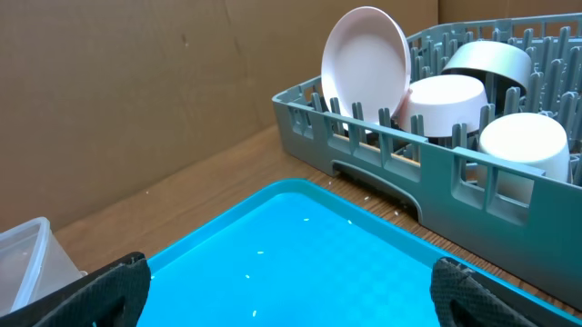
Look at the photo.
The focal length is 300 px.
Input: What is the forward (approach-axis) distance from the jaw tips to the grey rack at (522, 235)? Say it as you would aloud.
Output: Twelve centimetres
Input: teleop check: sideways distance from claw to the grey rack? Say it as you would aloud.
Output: Right nineteen centimetres
